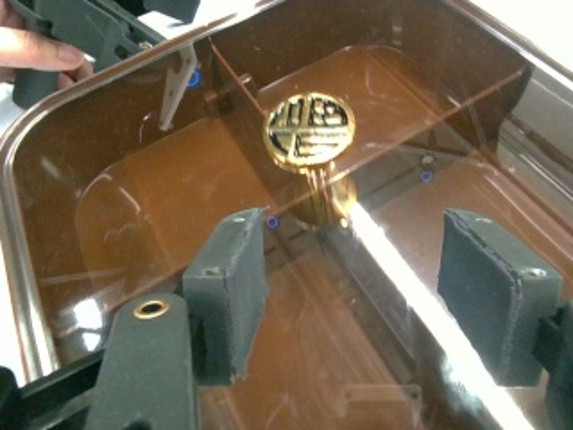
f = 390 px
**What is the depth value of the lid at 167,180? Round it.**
25 cm.

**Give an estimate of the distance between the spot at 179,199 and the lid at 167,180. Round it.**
2 cm.

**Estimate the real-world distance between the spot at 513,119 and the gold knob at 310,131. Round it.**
14 cm.

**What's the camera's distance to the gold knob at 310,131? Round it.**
13 cm.

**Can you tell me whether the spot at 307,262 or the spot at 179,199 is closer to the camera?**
The spot at 307,262.

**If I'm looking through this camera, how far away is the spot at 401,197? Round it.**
21 cm.

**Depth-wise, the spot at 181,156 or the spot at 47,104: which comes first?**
The spot at 47,104.

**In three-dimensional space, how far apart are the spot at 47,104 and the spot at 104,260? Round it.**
9 cm.

